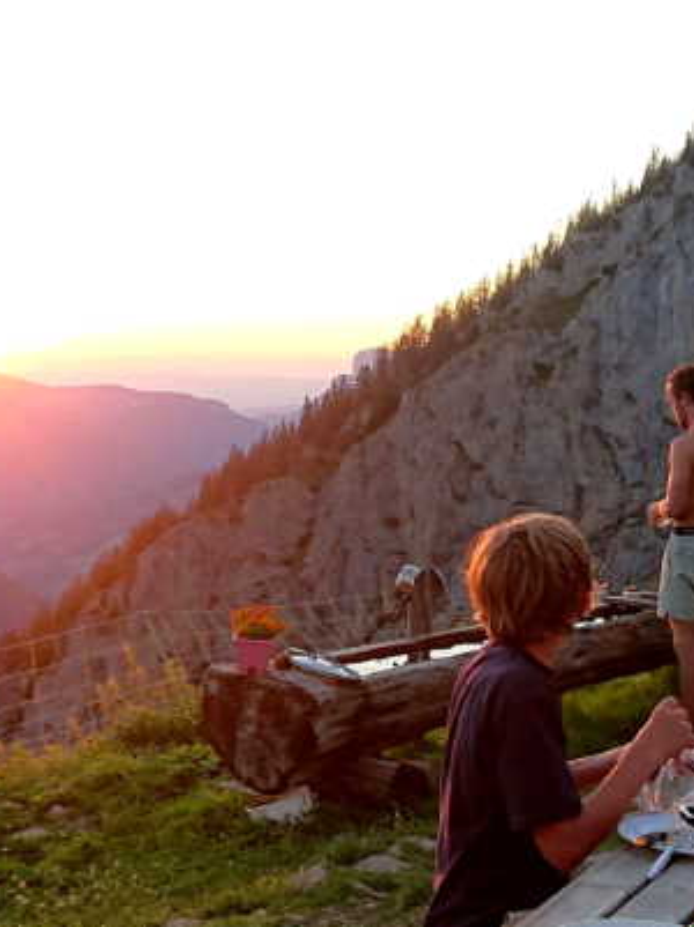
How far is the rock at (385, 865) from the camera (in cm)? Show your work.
Edge pixels: (353, 867), (410, 867)
Real span ≈ 29.9 cm
Span in the image = 410 - 353 = 57 px
Focal length ≈ 1240 px
Distance = focal length * real span / span in the image = 1240 * 29.9 / 57 = 650.5 cm
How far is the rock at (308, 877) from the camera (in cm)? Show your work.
Edge pixels: (288, 883), (329, 870)
Real span ≈ 22.4 cm
Span in the image = sqrt((329 - 288)^2 + (883 - 870)^2) = 43 px
Distance = focal length * real span / span in the image = 1240 * 22.4 / 43 = 646.0 cm
